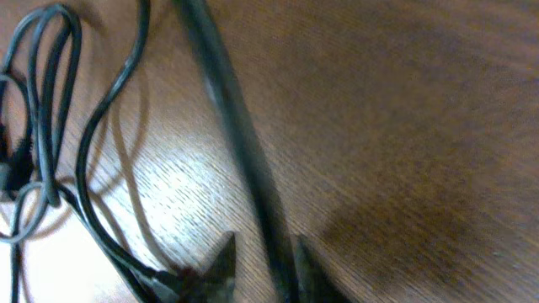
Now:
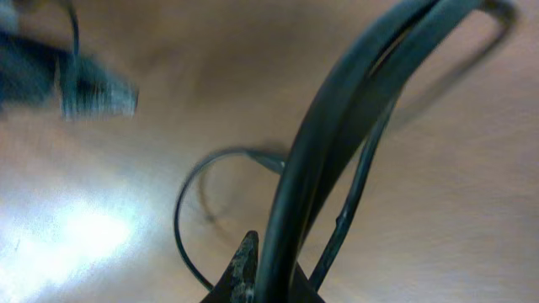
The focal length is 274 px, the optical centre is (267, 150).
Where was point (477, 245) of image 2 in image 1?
out of view
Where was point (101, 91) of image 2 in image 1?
moved
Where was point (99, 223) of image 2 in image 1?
out of view
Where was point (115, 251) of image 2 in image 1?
out of view
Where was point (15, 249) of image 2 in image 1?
out of view
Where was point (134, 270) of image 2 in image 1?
out of view
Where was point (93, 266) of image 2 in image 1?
out of view
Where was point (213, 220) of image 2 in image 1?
out of view
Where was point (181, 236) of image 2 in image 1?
out of view
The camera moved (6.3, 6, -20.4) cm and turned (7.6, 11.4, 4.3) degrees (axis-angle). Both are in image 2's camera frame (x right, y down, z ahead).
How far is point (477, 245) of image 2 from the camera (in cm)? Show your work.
Same point in image 1: out of view, so can't triangulate
Estimated depth ≈ 22.1 cm
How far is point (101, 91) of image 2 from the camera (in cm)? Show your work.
Same point in image 1: it moved, so can't triangulate
Estimated depth ≈ 24.0 cm
